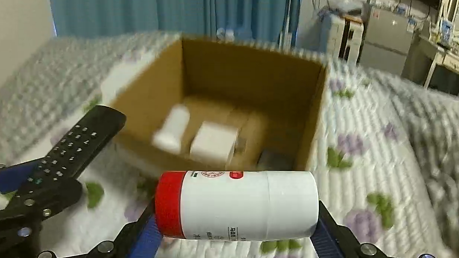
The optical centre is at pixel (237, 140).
What is the position of the white bottle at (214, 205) in centimeters, measured from the camera along the axes x right, y down, z forward? Answer: [-1.0, 2.8, 9.6]
